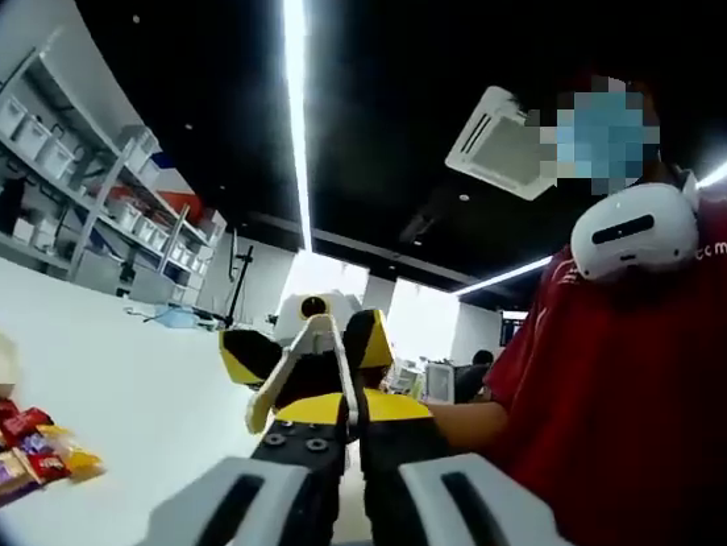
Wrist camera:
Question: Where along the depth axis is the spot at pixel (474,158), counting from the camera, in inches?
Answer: Approx. 83.4 inches.

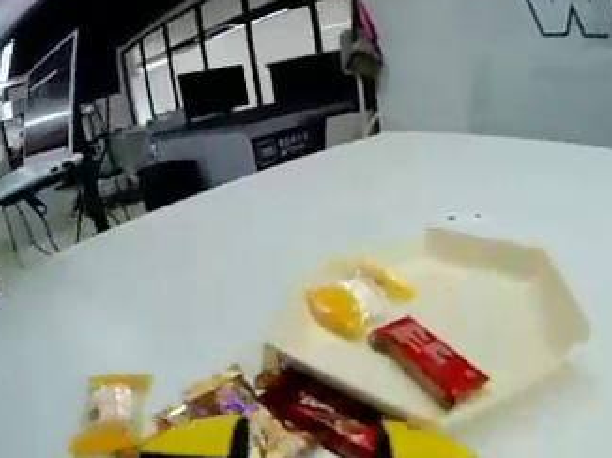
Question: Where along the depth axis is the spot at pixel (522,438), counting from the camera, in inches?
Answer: Approx. 6.4 inches.

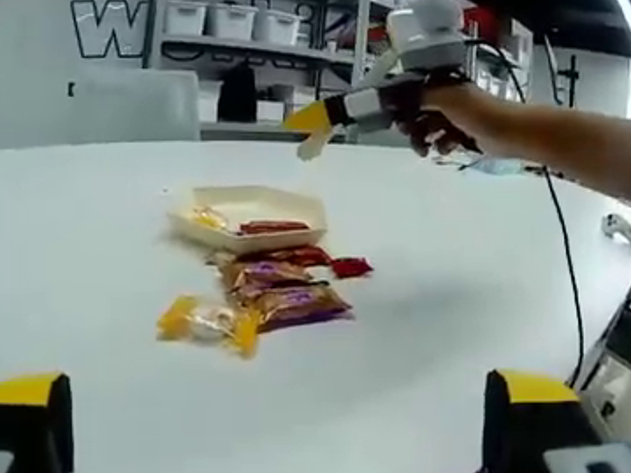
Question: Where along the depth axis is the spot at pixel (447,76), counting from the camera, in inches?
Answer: Approx. 11.7 inches.

